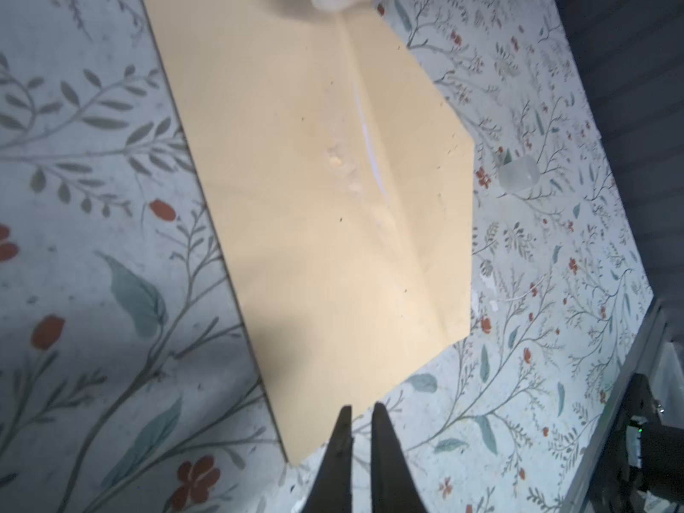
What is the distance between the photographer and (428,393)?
166mm

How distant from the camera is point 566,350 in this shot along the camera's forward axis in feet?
0.849

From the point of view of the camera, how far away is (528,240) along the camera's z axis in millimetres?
259

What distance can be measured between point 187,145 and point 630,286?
1.805 ft

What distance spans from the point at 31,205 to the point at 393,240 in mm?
149

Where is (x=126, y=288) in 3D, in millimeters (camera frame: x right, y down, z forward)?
(-76, 11, 107)

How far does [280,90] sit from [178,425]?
147 mm

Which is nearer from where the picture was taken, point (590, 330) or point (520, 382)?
point (520, 382)

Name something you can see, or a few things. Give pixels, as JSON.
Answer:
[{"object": "small clear cap", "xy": [518, 175]}]

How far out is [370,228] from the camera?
0.539ft

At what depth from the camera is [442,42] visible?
0.799 ft

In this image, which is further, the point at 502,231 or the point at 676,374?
the point at 676,374

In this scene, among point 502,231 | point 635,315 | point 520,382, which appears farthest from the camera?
point 635,315

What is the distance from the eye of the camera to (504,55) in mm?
303

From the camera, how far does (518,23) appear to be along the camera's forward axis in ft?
1.116

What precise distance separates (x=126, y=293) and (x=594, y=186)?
520 mm

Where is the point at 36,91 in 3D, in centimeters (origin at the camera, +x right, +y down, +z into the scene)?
(-10.3, -5.2, 10.6)

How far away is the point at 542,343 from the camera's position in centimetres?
24.0
